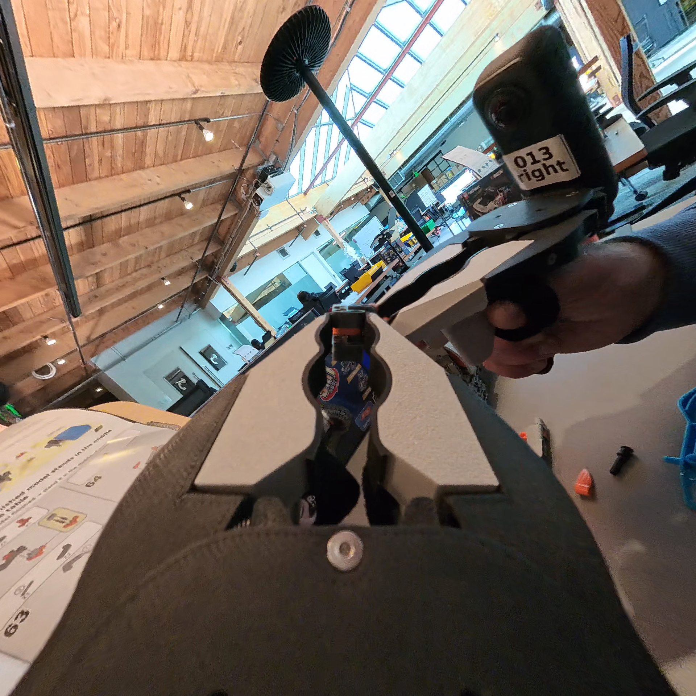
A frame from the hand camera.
Quick one: depth of the point at [219, 143]?
[1] 233.9 inches
[2] 160.1 inches
Answer:
2
At what distance from the camera does the point at [589, 214] appear?
[1] 10.9 inches
[2] 5.9 inches
[3] 3.2 inches
Answer:
2
Which of these is closer to the viewer: the point at [448, 13] or the point at [48, 463]?
[1] the point at [48, 463]
[2] the point at [448, 13]
Answer:
1
Need to know the nearer one: the point at [419, 367] or the point at [685, 542].
[1] the point at [419, 367]
[2] the point at [685, 542]
Answer:
1
I'd like the distance from the camera to the point at [376, 251].
[1] 238.4 inches
[2] 139.6 inches
Answer:
2
